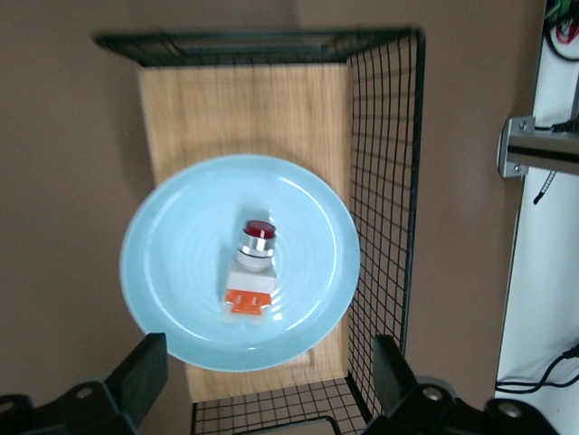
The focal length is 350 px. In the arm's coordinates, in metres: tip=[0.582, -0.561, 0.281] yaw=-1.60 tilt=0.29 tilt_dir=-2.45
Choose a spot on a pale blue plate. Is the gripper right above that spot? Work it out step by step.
Pale blue plate: at (179, 245)
Going straight down, the gripper lands at: (251, 265)
Gap right in the image ≈ -0.052 m
Gap up in the image ≈ 0.010 m
Image right, in the arm's axes = (cos(yaw), sin(yaw)) = (cos(-1.60), sin(-1.60)) = (-0.029, -1.000)
Image up, in the arm's axes = (-sin(yaw), cos(yaw)) = (1.000, -0.029)
Move = gap right × image right + gap up × image up = -0.052 × (-0.029, -1.000) + 0.010 × (1.000, -0.029) = (0.012, 0.052) m
New position = tip + move = (0.582, -0.561) + (0.012, 0.052) = (0.594, -0.509) m
Distance to move = √(0.012² + 0.052²) = 0.053 m
Lined up (within 0.02 m)? 0.053 ≥ 0.02, so no
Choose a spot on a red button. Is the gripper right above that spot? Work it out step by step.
Red button: at (258, 228)
Going straight down, the gripper lands at: (251, 265)
Gap right in the image ≈ 0.007 m
Gap up in the image ≈ 0.026 m
Image right, in the arm's axes = (cos(yaw), sin(yaw)) = (cos(-1.60), sin(-1.60)) = (-0.029, -1.000)
Image up, in the arm's axes = (-sin(yaw), cos(yaw)) = (1.000, -0.029)
Move = gap right × image right + gap up × image up = 0.007 × (-0.029, -1.000) + 0.026 × (1.000, -0.029) = (0.026, -0.008) m
New position = tip + move = (0.582, -0.561) + (0.026, -0.008) = (0.608, -0.569) m
Distance to move = √(0.026² + (-0.008)²) = 0.027 m
Lined up (within 0.02 m)? 0.027 ≥ 0.02, so no
